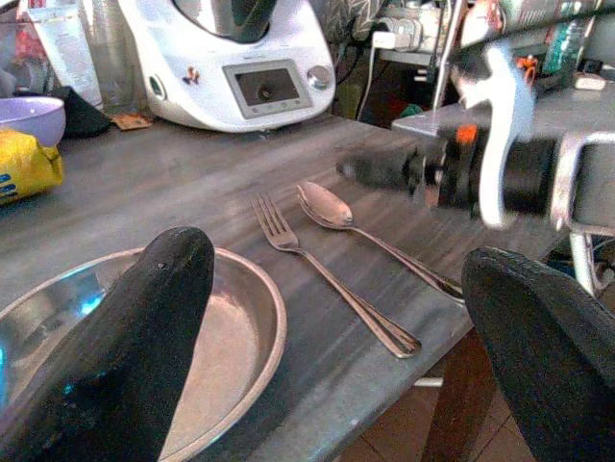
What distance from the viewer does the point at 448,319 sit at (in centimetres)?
25.0

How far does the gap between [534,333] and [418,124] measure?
0.619m

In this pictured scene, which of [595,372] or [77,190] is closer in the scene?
[595,372]

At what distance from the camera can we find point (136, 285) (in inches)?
2.81

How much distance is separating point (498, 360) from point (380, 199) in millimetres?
313

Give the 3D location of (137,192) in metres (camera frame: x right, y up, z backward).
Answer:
(-0.185, 0.039, -0.412)

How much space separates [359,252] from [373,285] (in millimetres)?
42

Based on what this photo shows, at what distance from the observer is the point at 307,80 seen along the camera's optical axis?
60.1 cm

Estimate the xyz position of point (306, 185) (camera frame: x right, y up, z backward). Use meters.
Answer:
(-0.005, 0.047, -0.413)

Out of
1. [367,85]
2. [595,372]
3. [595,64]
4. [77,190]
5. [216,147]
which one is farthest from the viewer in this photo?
[595,64]

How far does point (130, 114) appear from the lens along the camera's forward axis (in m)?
0.644

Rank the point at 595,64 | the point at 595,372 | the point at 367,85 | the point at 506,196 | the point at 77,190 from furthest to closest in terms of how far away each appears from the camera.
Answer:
the point at 595,64 → the point at 367,85 → the point at 77,190 → the point at 506,196 → the point at 595,372

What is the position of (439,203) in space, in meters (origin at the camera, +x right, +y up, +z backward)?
(0.083, 0.017, -0.249)

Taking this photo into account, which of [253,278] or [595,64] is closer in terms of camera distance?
[253,278]

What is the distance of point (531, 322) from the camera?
0.074 metres

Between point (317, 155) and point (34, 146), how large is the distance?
0.306m

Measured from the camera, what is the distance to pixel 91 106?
1.897 ft

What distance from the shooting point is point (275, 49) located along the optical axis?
0.589 metres

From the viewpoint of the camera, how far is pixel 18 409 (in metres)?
0.053

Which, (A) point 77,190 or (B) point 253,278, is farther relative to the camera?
(A) point 77,190

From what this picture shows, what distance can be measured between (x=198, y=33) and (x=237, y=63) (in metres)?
0.066

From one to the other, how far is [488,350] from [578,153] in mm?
156

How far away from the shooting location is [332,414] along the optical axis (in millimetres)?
195
